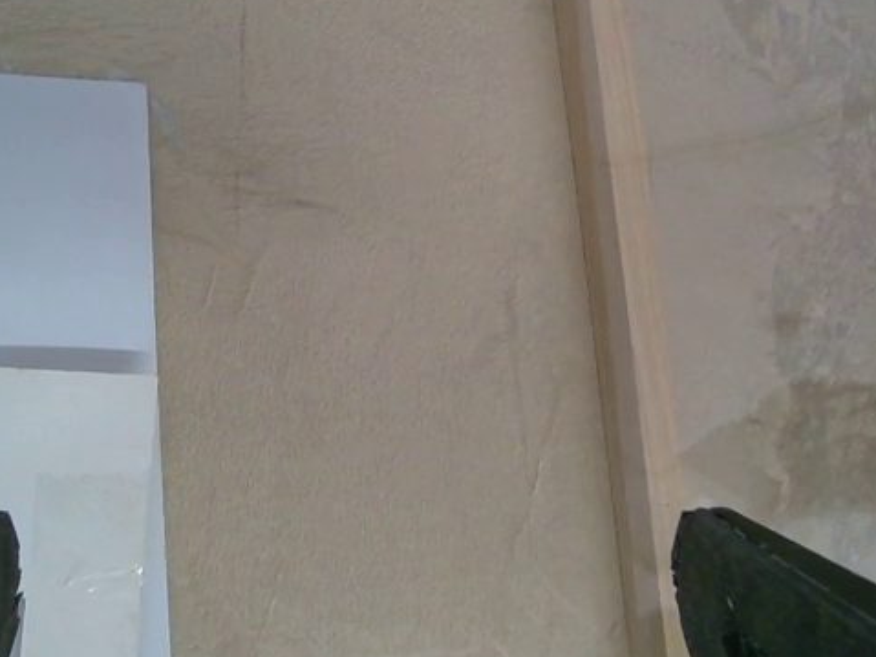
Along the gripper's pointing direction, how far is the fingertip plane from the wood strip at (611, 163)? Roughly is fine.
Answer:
163 mm.
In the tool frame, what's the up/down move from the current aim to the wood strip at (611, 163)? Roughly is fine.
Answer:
Up by 10 mm.
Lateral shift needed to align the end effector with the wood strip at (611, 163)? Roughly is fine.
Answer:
Right by 89 mm.
